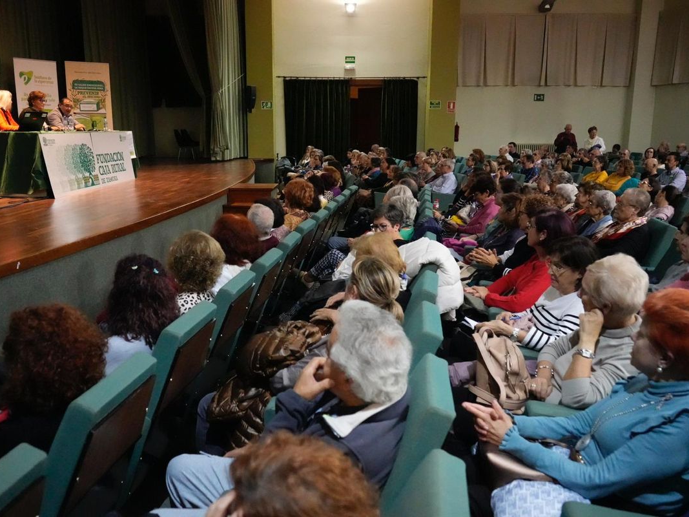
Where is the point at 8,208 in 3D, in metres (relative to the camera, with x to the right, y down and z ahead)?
(-2.89, -0.43, 4.96)

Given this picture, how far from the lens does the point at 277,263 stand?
10.1 feet

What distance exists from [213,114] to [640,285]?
1047 cm

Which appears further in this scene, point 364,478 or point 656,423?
point 656,423

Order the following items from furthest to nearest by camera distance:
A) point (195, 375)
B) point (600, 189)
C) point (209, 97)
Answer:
point (209, 97) > point (600, 189) > point (195, 375)

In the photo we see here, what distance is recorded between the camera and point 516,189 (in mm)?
5444

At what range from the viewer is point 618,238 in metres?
3.98

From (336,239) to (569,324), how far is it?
275cm

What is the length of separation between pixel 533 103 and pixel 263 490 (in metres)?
14.9

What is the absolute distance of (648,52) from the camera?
13656mm

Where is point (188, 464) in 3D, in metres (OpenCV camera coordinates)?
(-0.45, 0.60, 1.68)

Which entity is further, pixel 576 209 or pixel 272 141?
pixel 272 141

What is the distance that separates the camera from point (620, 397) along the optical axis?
1.73 m

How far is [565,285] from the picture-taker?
2.64 meters

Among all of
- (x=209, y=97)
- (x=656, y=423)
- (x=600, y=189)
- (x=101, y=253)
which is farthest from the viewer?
(x=209, y=97)

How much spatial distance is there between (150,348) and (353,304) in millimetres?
875

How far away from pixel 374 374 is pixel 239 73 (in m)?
11.8

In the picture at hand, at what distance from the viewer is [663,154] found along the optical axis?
1003cm

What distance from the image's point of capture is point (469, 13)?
45.2 ft

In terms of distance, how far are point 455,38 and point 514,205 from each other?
9145mm

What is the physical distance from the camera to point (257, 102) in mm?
12579

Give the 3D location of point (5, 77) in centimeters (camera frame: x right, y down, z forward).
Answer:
(-564, -301, 961)
